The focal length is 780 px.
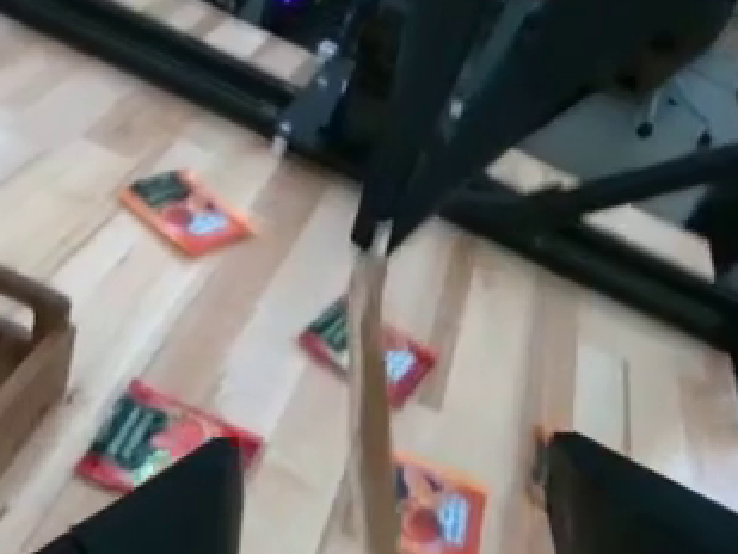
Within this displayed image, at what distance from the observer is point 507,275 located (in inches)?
24.39

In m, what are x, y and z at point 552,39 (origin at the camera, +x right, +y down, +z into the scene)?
(0.036, -0.046, 0.158)

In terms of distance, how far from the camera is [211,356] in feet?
1.442

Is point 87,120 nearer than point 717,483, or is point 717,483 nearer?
point 717,483

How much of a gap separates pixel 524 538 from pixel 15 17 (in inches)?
22.08

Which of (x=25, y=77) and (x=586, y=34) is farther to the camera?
(x=25, y=77)

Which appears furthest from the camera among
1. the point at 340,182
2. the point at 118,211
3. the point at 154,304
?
the point at 340,182

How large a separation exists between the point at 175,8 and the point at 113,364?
1.505ft

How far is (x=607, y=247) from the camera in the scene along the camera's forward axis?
0.676 m

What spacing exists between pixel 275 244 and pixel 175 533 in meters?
0.471

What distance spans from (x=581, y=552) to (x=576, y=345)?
0.506 meters

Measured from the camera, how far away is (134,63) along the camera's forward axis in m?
0.638

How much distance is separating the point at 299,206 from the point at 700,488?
0.341m

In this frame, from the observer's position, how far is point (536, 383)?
0.533 meters

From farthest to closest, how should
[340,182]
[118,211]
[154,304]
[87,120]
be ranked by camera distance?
1. [340,182]
2. [87,120]
3. [118,211]
4. [154,304]

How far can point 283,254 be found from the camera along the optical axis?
1.758 feet

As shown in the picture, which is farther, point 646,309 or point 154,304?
point 646,309

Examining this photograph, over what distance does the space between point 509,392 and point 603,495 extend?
43.5 cm

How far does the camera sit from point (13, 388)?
1.050ft

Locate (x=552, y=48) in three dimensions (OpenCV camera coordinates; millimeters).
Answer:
(36, -45, 159)

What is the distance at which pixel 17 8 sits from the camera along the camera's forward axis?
634 millimetres

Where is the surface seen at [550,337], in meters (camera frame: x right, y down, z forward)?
(0.133, 0.046, 0.579)

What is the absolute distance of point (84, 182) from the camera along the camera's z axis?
1.689ft
